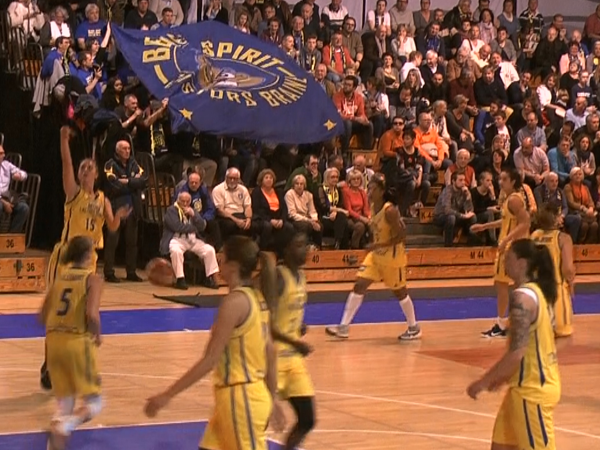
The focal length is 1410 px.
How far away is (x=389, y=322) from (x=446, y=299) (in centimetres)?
246

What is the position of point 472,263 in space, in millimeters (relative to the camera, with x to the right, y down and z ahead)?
(2683, 600, 22085)

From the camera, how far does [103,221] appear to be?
12.5 meters

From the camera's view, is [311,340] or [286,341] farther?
[311,340]

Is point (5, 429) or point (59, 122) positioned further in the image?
point (59, 122)

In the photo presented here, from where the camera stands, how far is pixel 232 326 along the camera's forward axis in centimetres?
707

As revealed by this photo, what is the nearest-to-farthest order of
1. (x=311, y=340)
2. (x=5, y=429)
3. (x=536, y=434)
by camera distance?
(x=536, y=434)
(x=5, y=429)
(x=311, y=340)

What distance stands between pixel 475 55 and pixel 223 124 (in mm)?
6785

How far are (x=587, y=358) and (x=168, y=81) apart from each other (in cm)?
816

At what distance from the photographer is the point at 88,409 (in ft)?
30.8

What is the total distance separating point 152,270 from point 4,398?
412cm

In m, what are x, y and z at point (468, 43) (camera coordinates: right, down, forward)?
(3.05, -3.29, 25.75)

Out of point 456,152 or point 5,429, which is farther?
point 456,152

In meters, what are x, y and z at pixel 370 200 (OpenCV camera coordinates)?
(1.05, -0.36, 21.31)

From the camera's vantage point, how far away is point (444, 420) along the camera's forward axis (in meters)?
11.8

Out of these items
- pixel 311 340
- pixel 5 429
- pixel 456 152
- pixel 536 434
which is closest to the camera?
pixel 536 434

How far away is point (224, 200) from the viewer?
778 inches

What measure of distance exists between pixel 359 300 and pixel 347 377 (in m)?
2.33

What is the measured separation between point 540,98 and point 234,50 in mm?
6459

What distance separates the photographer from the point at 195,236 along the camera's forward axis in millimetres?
19612

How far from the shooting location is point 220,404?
7.12m

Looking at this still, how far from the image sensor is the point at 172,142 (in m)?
21.2

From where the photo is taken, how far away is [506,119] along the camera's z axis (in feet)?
80.2
